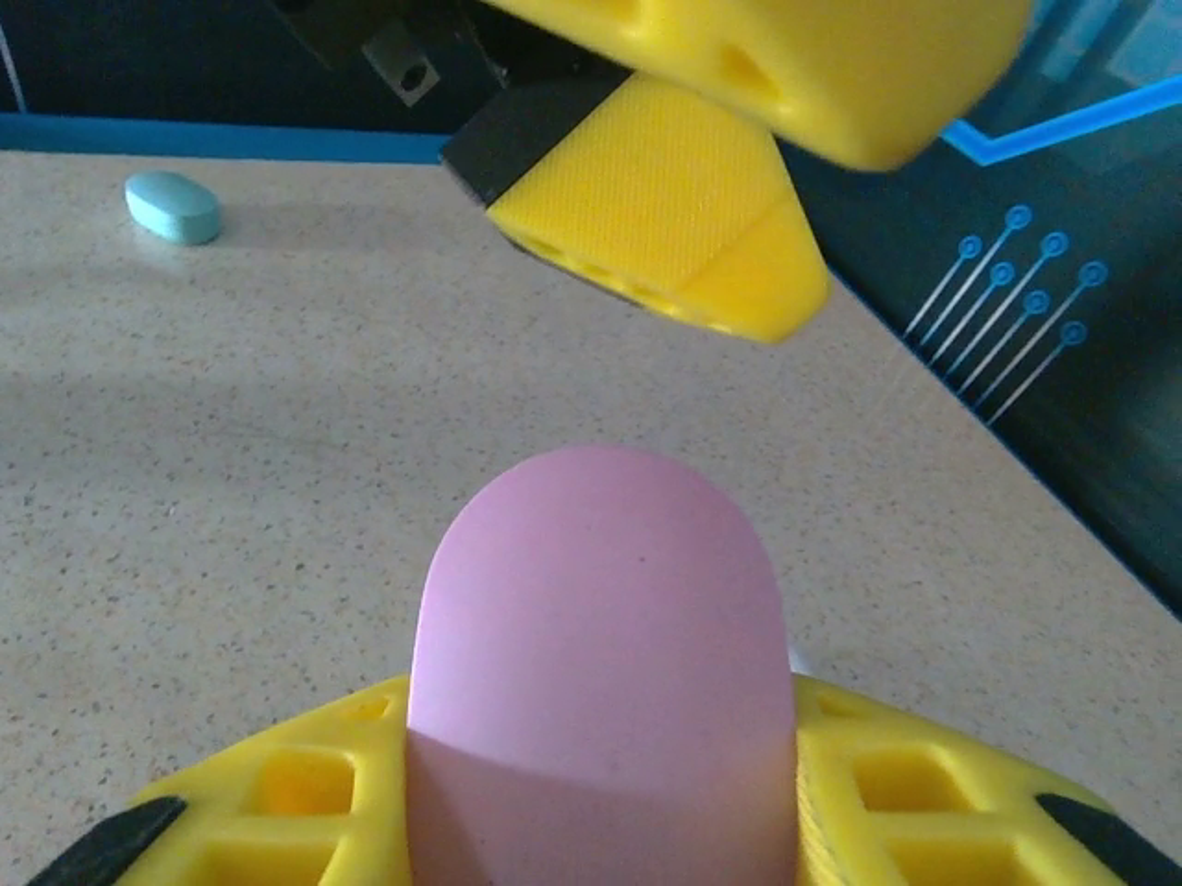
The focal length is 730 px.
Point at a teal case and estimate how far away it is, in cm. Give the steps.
Pixel: (172, 207)
Edge pixels: (157, 237), (187, 177)
Size in the image = √((187 − 157)² + (237 − 177)²) = 67 px
Actual size ≈ 4.5 cm
Depth = focal length × actual size ÷ size in the image = 730 × 4.5 ÷ 67 = 49.0 cm
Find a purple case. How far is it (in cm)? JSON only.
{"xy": [593, 628], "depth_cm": 7.4}
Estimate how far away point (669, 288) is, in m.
0.130
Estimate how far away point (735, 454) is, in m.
0.468
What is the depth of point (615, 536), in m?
0.079
